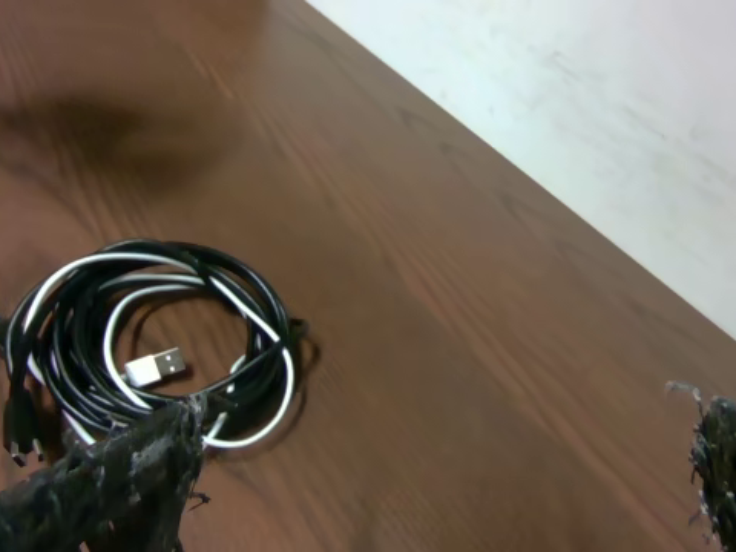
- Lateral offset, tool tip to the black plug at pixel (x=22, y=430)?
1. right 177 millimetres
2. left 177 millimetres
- 2
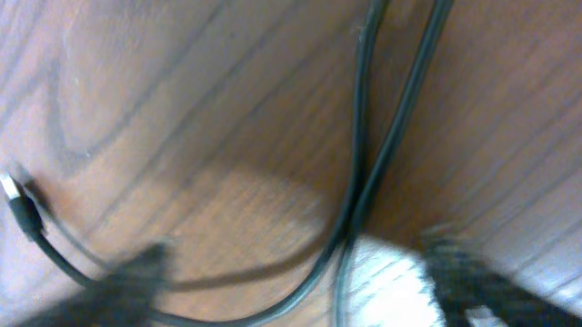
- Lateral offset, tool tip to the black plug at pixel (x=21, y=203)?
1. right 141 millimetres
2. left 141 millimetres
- 2
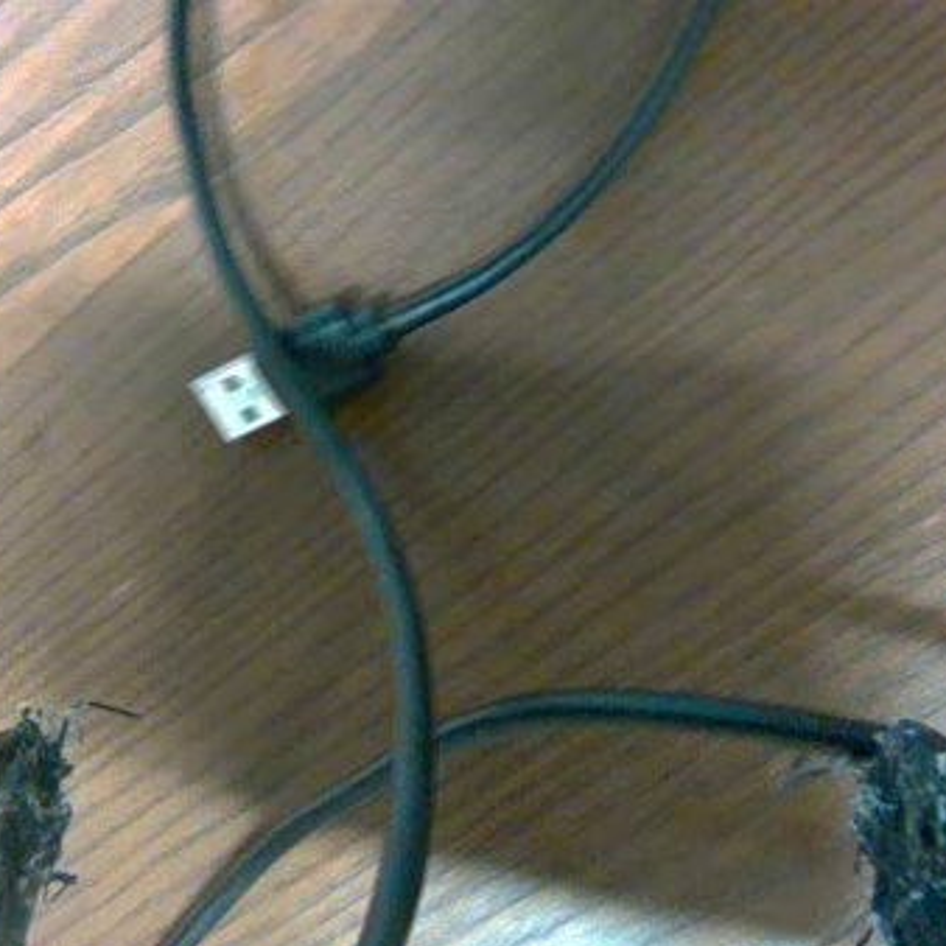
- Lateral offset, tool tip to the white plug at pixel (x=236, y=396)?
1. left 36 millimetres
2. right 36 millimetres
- 1
